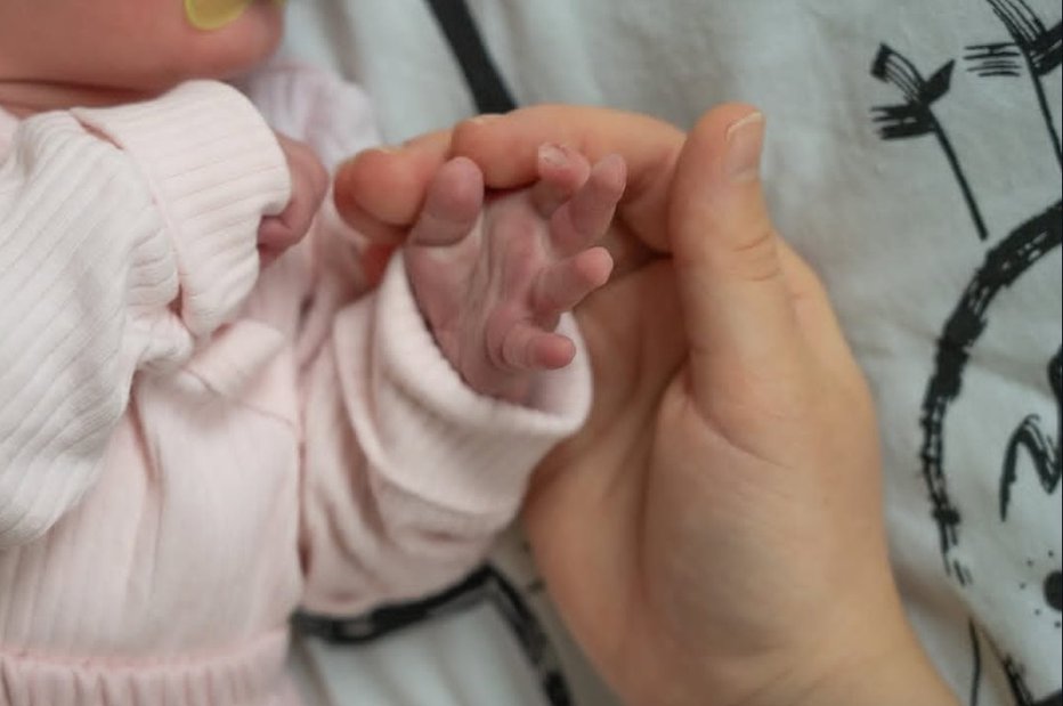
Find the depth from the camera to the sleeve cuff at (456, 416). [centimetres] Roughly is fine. approximately 43 cm
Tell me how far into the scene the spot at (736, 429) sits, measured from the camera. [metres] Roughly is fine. approximately 0.42 m
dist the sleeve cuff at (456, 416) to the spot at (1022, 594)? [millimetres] approximately 129 mm
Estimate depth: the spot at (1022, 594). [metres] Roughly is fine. approximately 0.44 m
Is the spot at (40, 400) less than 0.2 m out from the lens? no
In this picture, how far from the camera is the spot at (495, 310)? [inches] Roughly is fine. approximately 16 in
